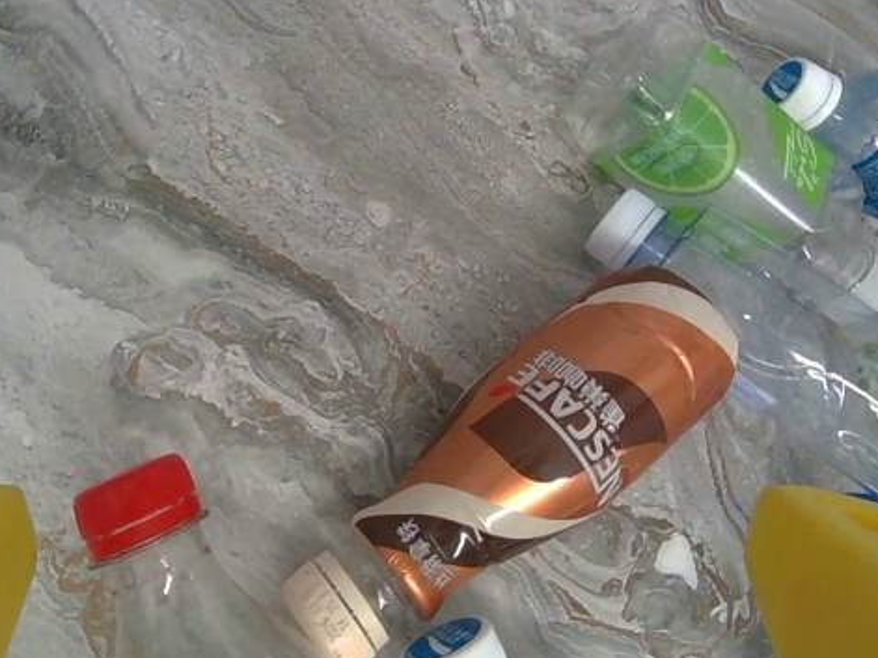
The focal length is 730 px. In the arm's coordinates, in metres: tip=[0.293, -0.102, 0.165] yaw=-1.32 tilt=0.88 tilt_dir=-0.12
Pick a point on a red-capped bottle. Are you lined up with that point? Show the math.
Red-capped bottle: pixel (148, 520)
Spot straight below the gripper: (190, 522)
Error right in the picture ≈ -0.017 m
Error up in the picture ≈ 0.000 m
Picture right, in the arm's axes = (cos(yaw), sin(yaw)) = (cos(-1.32), sin(-1.32)) = (0.248, -0.969)
Picture up, in the arm's axes = (-sin(yaw), cos(yaw)) = (0.969, 0.248)
Move = error right × picture right + error up × picture up = -0.017 × (0.248, -0.969) + 0.000 × (0.969, 0.248) = (-0.004, 0.016) m
Goal = tip + move = (0.293, -0.102) + (-0.004, 0.016) = (0.289, -0.086) m
Distance to move = √((-0.004)² + 0.016²) = 0.016 m
Lined up (within 0.02 m)? 0.016 < 0.02, so yes
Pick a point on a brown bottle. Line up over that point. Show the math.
Brown bottle: pixel (556, 448)
Spot straight below the gripper: (190, 522)
Error right in the picture ≈ 0.095 m
Error up in the picture ≈ 0.022 m
Picture right, in the arm's axes = (cos(yaw), sin(yaw)) = (cos(-1.32), sin(-1.32)) = (0.248, -0.969)
Picture up, in the arm's axes = (-sin(yaw), cos(yaw)) = (0.969, 0.248)
Move = error right × picture right + error up × picture up = 0.095 × (0.248, -0.969) + 0.022 × (0.969, 0.248) = (0.045, -0.087) m
Goal = tip + move = (0.293, -0.102) + (0.045, -0.087) = (0.338, -0.189) m
Distance to move = √(0.045² + (-0.087)²) = 0.098 m
Lined up before moving (within 0.02 m)? 0.098 ≥ 0.02, so no
